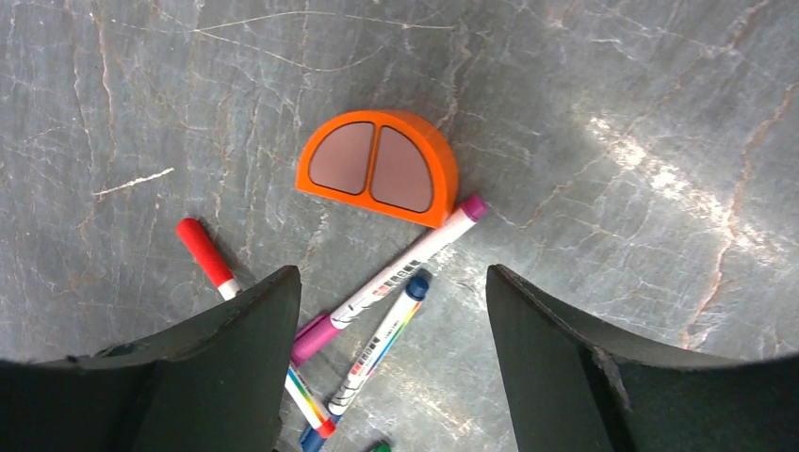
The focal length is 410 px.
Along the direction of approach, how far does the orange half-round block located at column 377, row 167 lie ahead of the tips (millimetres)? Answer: ~36 mm
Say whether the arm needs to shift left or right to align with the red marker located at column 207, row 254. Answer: left
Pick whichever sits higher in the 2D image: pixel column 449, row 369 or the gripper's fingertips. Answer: the gripper's fingertips
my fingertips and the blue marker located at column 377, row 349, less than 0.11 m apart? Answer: yes
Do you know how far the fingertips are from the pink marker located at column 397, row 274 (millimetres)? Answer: ~43 mm
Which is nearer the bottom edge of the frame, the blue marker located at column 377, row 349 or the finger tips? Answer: the blue marker located at column 377, row 349
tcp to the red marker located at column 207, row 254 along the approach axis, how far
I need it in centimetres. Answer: ~4.8 cm
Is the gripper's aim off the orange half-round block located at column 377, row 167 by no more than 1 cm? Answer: no
